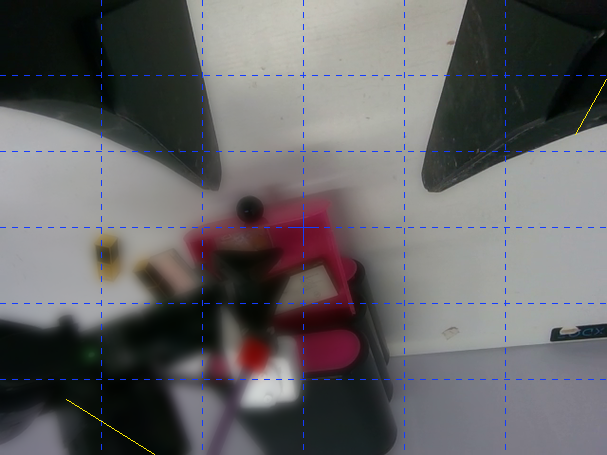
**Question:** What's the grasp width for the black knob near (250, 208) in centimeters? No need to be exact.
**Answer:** 3 centimetres

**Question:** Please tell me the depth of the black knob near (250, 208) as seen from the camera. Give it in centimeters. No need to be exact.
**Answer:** 41 centimetres

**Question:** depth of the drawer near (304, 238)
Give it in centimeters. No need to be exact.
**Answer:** 45 centimetres

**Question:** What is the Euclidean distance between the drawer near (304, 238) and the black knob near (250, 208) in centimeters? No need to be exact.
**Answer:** 8 centimetres

